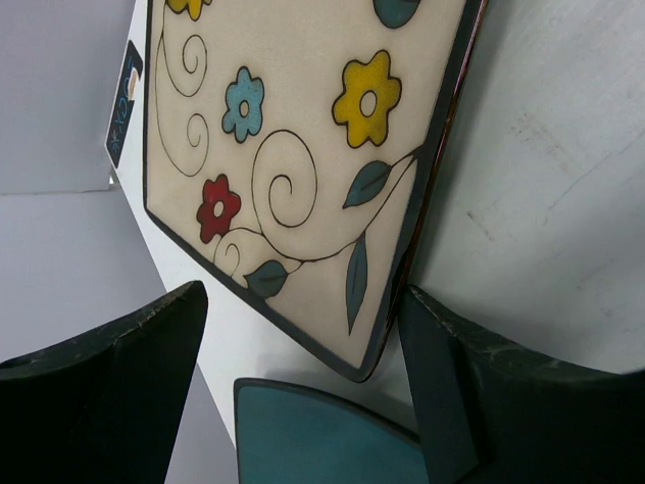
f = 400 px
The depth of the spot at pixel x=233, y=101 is 20.4cm.
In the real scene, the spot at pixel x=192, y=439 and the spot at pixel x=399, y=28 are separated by 30.2cm, point to point.
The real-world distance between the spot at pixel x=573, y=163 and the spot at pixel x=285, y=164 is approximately 11.2cm.
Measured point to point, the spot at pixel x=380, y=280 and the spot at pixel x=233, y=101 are 12.4cm apart.
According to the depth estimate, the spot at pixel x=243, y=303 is 23.8cm from the camera.
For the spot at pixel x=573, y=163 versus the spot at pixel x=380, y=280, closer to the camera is the spot at pixel x=573, y=163.
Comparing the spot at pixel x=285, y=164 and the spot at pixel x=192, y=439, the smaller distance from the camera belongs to the spot at pixel x=285, y=164.
